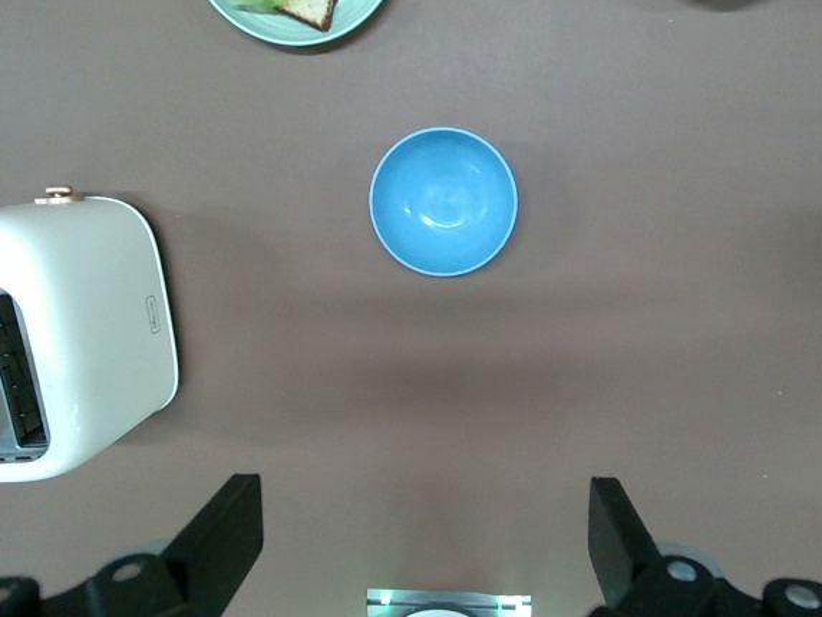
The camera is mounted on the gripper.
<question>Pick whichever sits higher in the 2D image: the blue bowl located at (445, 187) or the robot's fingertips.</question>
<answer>the blue bowl located at (445, 187)</answer>
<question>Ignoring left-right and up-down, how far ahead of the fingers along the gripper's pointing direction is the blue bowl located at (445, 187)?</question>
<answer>387 mm</answer>
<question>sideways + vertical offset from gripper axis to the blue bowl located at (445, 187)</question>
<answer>left: 8 mm, up: 118 mm</answer>
